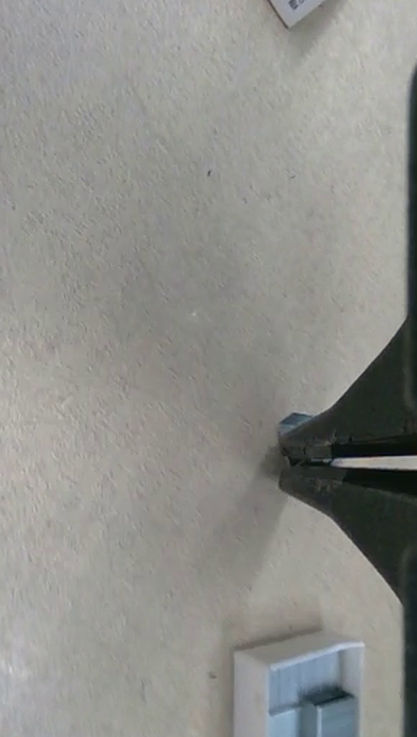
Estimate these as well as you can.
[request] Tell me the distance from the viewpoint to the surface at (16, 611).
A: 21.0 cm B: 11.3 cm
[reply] B: 11.3 cm
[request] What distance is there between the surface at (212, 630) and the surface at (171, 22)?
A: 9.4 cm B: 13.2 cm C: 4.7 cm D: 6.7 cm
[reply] B: 13.2 cm
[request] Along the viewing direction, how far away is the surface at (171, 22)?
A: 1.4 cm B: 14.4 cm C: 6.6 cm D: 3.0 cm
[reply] B: 14.4 cm
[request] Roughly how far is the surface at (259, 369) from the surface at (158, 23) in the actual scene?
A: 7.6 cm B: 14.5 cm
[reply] A: 7.6 cm
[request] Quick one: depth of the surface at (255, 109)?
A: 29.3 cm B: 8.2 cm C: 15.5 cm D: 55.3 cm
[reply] C: 15.5 cm
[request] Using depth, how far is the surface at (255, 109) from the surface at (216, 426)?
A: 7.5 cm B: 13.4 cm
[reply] A: 7.5 cm
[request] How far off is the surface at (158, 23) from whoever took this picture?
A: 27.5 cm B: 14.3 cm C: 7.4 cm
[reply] B: 14.3 cm
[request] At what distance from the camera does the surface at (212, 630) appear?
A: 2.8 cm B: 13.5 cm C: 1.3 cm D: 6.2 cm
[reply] B: 13.5 cm
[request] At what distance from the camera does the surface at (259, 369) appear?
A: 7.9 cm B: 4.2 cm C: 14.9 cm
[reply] C: 14.9 cm
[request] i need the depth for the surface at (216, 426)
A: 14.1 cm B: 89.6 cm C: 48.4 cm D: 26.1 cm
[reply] A: 14.1 cm
